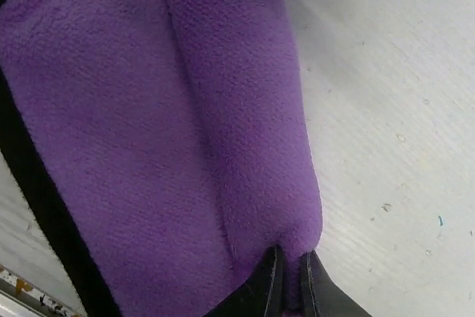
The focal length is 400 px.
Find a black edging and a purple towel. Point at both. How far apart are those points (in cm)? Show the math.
Black edging: at (24, 161), depth ≈ 14.6 cm
Purple towel: at (153, 78), depth ≈ 15.2 cm
Difference in the image plane ≈ 5.7 cm
Depth difference = 15.2 - 14.6 = 0.6 cm
Distance = √(difference in the image plane² + depth difference²) = √(5.7² + 0.6²) = 5.7 cm
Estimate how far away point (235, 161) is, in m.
0.149
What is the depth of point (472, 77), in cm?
21.1
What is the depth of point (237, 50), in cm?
14.6
